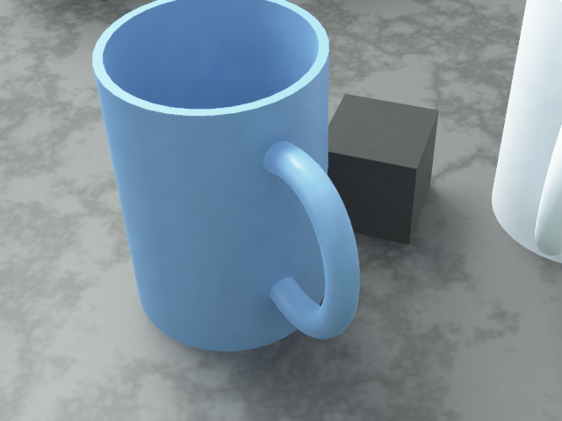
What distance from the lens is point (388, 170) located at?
0.314 m

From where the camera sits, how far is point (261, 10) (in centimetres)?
28.2

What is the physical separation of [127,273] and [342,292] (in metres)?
0.115

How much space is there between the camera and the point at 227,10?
0.935 feet

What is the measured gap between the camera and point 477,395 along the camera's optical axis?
281 millimetres

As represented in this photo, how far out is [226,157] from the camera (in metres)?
0.242

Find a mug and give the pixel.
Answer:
[226, 169]

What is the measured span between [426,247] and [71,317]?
0.135 metres

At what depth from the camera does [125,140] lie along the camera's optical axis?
0.819ft

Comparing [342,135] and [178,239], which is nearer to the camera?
[178,239]

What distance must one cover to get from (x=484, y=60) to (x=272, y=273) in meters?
0.207

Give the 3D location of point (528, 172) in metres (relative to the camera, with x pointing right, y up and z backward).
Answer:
(0.089, 0.014, -0.312)

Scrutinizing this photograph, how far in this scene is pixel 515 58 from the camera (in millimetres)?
431

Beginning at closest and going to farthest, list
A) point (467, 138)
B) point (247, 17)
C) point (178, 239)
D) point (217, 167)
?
1. point (217, 167)
2. point (178, 239)
3. point (247, 17)
4. point (467, 138)

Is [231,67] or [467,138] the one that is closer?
[231,67]

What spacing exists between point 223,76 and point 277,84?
0.066 ft

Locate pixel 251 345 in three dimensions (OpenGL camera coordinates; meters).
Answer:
(-0.010, -0.046, -0.297)

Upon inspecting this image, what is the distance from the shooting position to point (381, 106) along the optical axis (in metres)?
0.338
